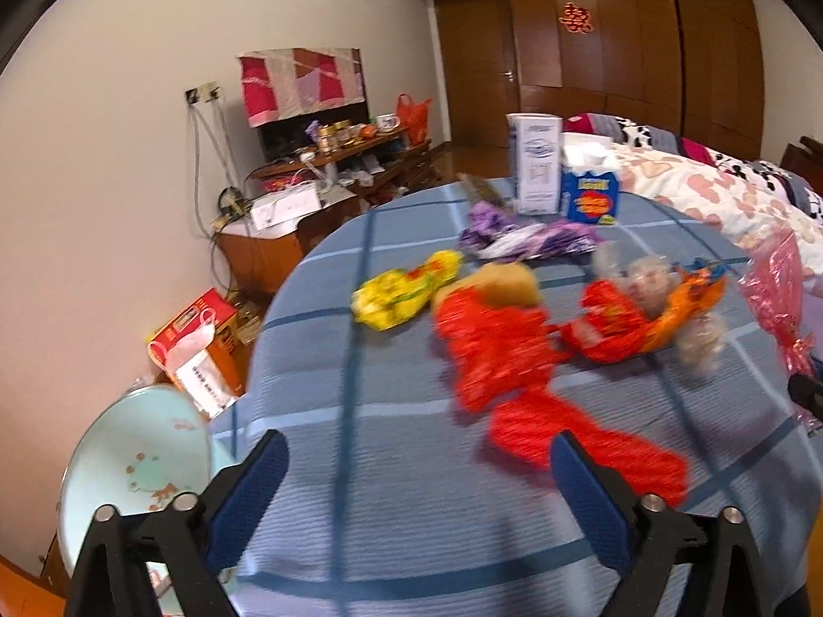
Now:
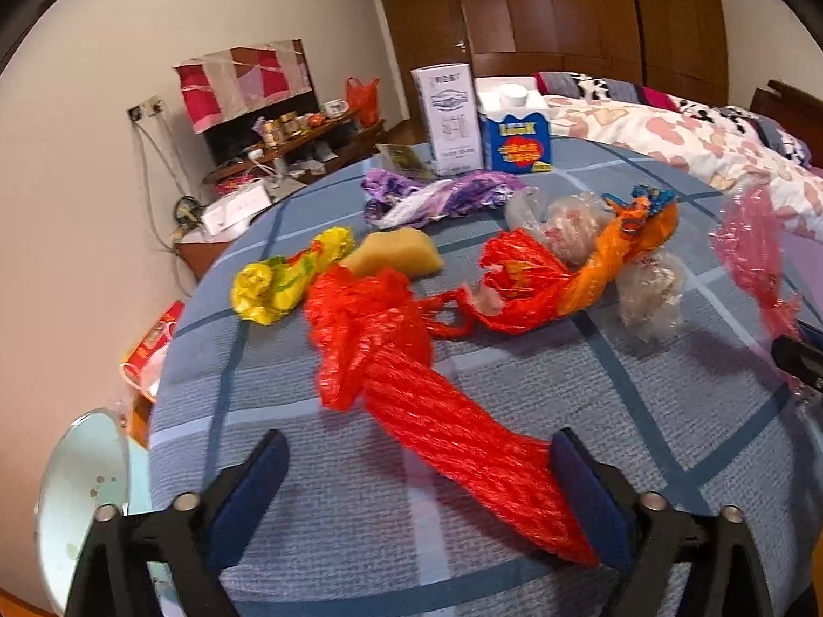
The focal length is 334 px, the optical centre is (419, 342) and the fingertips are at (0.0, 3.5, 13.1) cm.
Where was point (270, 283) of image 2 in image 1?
[402, 293]
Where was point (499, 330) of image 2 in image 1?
[595, 358]
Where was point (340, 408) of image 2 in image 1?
[474, 410]
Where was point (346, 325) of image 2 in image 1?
[495, 341]
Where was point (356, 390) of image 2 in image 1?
[490, 396]
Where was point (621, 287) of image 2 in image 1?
[681, 335]
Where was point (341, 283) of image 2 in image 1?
[482, 306]
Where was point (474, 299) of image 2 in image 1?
[576, 332]
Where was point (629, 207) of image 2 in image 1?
[694, 275]
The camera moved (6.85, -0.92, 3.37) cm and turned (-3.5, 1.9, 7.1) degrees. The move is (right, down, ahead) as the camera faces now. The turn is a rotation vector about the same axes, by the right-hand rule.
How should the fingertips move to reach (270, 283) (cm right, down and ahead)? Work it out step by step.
Same point in image 1: (402, 293)
Lens distortion: too large to triangulate
Estimated depth ≈ 20.6 cm
Right of the camera ≈ -10.0 cm
Down from the camera ≈ -3.9 cm
Offset = (right, down, depth) - fingertips = (-10.0, -3.9, 20.6) - (0.0, 3.5, 13.1) = (-10.0, -7.4, 7.5) cm
Between the fingers? no
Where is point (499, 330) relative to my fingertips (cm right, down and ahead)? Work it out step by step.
Same point in image 1: (595, 358)
Lens distortion: too large to triangulate
Estimated depth ≈ 16.5 cm
Right of the camera = (x - centre x) * depth / focal length = (499 - 419) * 16.5 / 334 = 4.0 cm
Down from the camera = (y - centre y) * depth / focal length = (330 - 342) * 16.5 / 334 = -0.6 cm
Offset = (right, down, depth) - fingertips = (4.0, -0.6, 16.5) - (0.0, 3.5, 13.1) = (4.0, -4.1, 3.4) cm
Between the fingers? no
